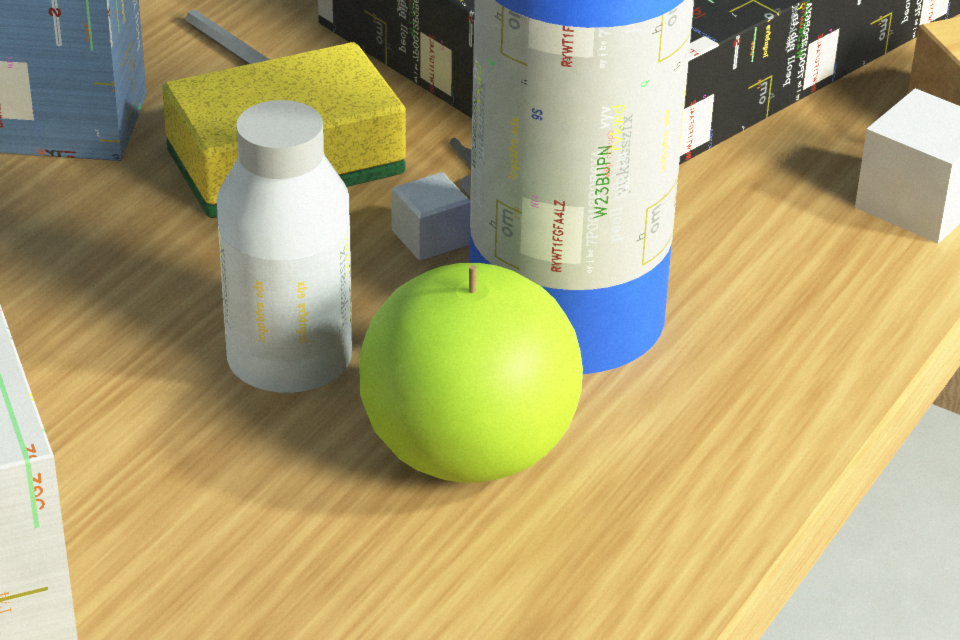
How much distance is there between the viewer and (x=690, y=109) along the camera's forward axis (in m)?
0.942

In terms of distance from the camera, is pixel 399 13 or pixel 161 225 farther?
pixel 399 13

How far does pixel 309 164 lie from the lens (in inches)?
31.09

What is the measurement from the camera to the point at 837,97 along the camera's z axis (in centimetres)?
100.2

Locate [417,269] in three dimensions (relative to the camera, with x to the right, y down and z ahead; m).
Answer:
(-0.025, -0.020, 0.898)

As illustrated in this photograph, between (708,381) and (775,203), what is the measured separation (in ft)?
0.396

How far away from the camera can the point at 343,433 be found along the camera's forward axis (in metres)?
0.820

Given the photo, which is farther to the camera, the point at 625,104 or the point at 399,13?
the point at 399,13

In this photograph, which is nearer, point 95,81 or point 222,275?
point 222,275

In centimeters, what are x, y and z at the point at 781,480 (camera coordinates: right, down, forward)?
(10.7, 5.7, 80.5)

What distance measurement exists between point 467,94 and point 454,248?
0.323 ft

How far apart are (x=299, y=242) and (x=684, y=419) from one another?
15.5 centimetres

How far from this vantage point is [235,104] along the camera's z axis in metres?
0.926

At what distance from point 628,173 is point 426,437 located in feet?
0.391

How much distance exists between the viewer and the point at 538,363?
29.97 inches

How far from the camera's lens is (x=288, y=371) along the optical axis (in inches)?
32.71

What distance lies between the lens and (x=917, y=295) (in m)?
0.891

